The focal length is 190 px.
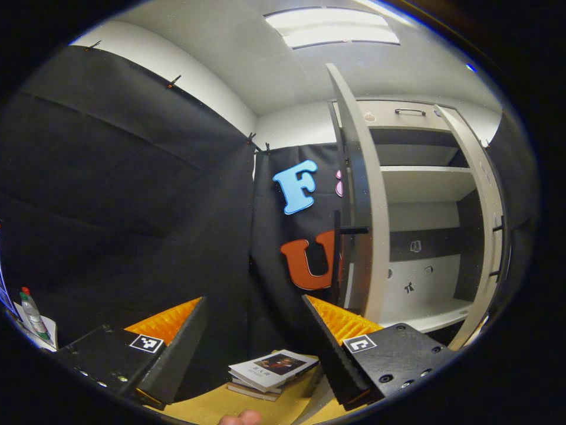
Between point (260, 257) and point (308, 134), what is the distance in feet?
4.294

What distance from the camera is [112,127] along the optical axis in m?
0.340

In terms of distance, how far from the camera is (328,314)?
0.111 m

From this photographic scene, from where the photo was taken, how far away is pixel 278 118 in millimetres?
1804

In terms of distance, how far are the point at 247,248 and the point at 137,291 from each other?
66.4cm

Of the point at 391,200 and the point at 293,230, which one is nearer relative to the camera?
the point at 391,200

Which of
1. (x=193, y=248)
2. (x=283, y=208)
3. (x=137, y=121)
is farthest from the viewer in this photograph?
(x=283, y=208)

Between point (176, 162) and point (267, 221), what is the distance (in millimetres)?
632

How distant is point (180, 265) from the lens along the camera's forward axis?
0.616m

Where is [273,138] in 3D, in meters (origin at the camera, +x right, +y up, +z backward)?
(-0.071, 0.834, -1.743)

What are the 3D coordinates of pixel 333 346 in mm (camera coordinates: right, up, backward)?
(29, -75, -70)

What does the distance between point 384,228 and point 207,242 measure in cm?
74.8

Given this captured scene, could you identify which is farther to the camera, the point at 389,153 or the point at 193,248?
the point at 193,248

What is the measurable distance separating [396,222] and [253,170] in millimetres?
917

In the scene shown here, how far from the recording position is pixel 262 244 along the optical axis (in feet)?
3.471

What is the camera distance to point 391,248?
0.545 meters

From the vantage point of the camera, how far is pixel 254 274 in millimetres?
1034

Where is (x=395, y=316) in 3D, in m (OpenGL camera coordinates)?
(0.404, -0.388, -0.464)

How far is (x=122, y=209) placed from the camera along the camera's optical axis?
42.1 centimetres

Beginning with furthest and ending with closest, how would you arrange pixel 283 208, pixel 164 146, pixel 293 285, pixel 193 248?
pixel 283 208
pixel 293 285
pixel 193 248
pixel 164 146

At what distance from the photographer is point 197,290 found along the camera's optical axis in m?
0.670

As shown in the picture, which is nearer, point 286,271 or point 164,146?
point 164,146

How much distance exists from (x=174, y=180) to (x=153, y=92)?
1.389 ft
